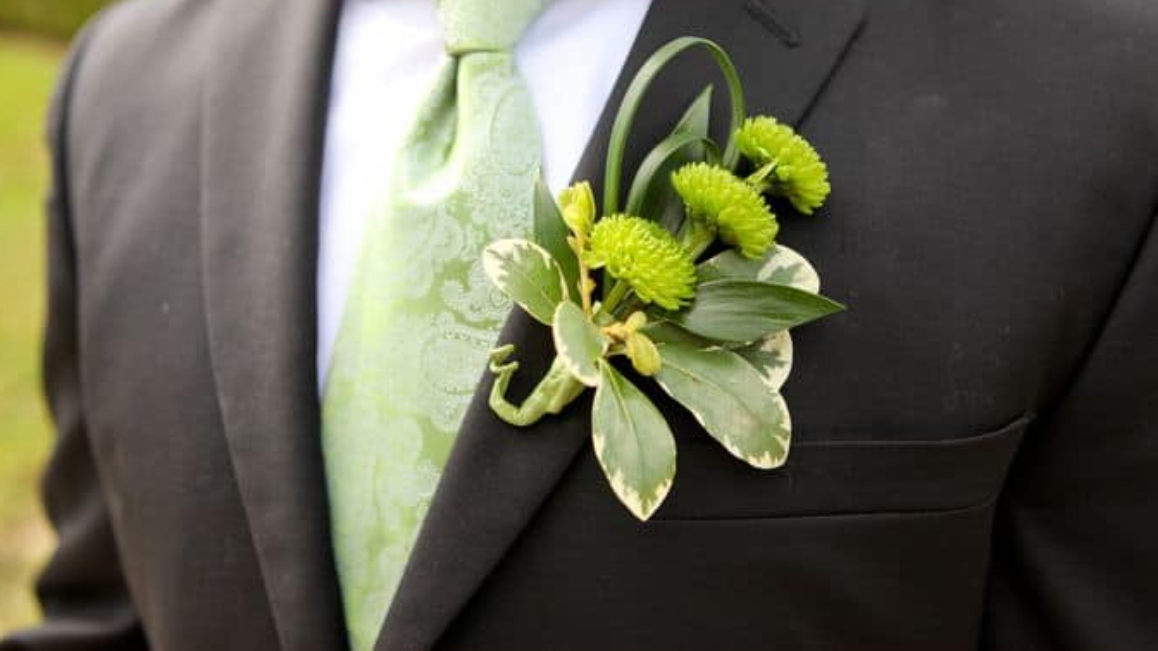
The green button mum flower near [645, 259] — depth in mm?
544

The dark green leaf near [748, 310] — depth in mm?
547

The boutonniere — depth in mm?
545

